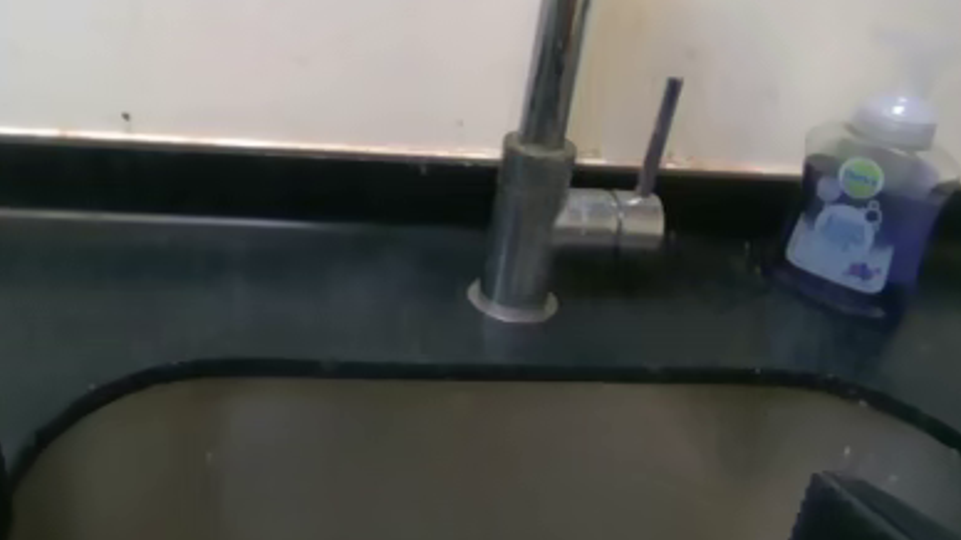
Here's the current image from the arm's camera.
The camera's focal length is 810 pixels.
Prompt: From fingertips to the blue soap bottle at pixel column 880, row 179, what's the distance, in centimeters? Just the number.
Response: 44.1

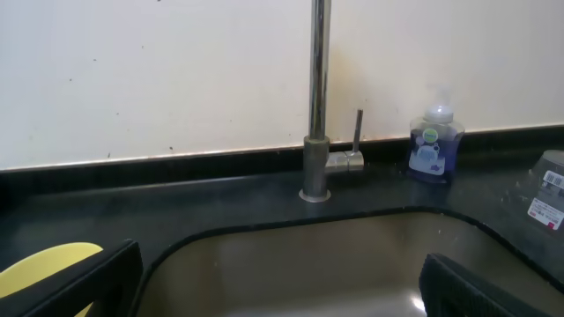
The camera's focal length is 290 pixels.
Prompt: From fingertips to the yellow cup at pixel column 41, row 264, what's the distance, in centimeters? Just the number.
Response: 23.2

